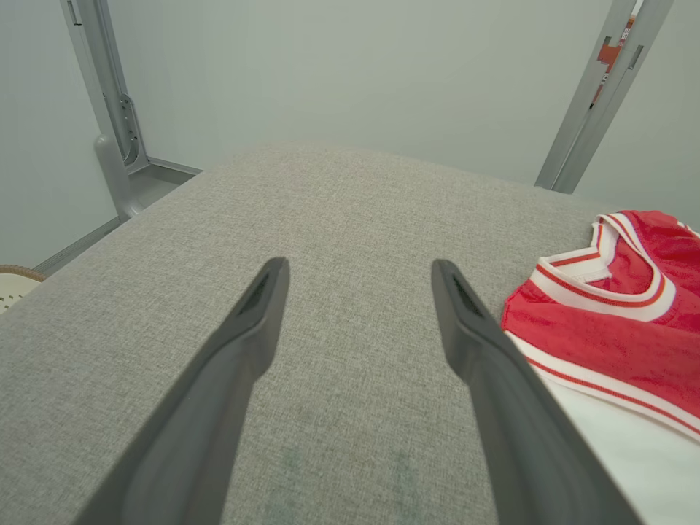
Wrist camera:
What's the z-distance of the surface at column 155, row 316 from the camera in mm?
Approximately 211 mm.
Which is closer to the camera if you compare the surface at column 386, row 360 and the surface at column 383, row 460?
The surface at column 383, row 460.
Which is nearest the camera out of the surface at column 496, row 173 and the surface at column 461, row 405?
The surface at column 461, row 405.
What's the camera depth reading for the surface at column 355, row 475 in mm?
Approximately 155 mm.
